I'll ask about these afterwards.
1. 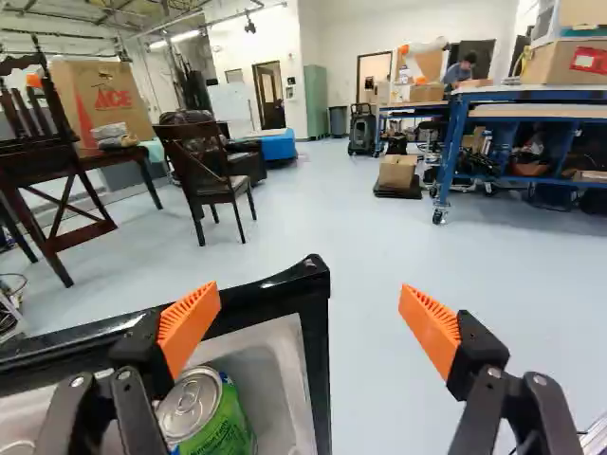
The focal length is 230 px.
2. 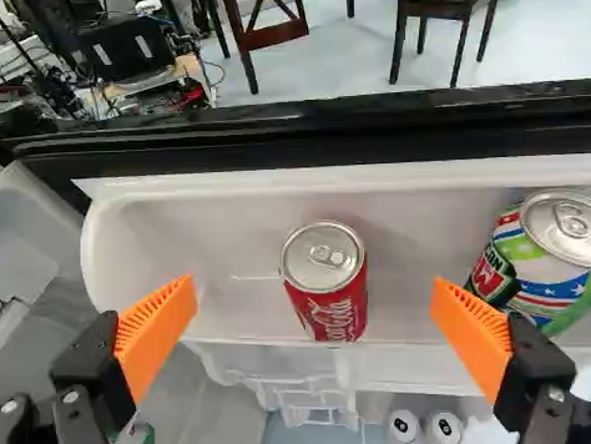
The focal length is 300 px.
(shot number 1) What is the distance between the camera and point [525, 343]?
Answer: Roughly 0.95 metres
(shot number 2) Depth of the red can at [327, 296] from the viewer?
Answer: Roughly 0.17 metres
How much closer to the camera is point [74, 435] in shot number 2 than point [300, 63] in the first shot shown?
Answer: 5.69 metres
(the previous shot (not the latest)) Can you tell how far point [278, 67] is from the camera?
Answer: Roughly 6.23 metres
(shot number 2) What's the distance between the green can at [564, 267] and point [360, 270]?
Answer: Roughly 0.10 metres
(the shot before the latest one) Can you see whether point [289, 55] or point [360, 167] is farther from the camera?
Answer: Point [289, 55]
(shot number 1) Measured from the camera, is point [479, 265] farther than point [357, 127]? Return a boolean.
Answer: False
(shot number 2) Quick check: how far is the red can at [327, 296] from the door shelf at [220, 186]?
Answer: Roughly 0.09 metres
